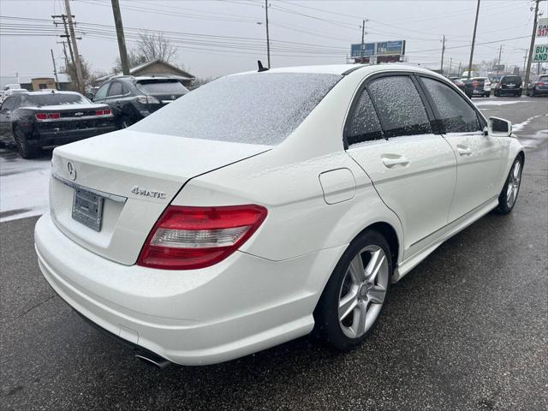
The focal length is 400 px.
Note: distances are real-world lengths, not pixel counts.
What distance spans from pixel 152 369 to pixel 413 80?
2520mm

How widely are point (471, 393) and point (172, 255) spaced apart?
1594mm

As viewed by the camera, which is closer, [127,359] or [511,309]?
[127,359]

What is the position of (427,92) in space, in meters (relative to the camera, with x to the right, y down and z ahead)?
(1.12, -0.83, 2.90)

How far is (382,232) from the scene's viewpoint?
2.35m

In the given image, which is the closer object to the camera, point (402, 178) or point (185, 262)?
point (185, 262)

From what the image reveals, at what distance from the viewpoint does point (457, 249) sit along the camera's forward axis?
361 cm

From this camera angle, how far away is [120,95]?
9.80 m

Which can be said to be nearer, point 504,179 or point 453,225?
point 453,225

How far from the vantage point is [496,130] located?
12.3 ft

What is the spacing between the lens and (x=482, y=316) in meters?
2.58

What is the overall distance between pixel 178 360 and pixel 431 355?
1.42 m

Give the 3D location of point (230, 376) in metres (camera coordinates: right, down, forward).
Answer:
(-0.23, 0.91, 2.11)

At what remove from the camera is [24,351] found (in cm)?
233

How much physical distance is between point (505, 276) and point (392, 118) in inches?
65.1

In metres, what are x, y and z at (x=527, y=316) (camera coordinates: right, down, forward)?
(1.64, 0.72, 2.57)

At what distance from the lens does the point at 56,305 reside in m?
2.81

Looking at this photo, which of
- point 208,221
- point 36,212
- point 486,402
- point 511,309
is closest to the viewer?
point 208,221

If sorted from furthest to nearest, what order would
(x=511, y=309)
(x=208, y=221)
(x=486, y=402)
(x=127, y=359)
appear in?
(x=511, y=309) > (x=127, y=359) > (x=486, y=402) > (x=208, y=221)

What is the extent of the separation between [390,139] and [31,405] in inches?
93.4

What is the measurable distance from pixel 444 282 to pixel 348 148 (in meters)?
1.62

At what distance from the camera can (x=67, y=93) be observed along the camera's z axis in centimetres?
858

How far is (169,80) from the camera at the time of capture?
1020cm
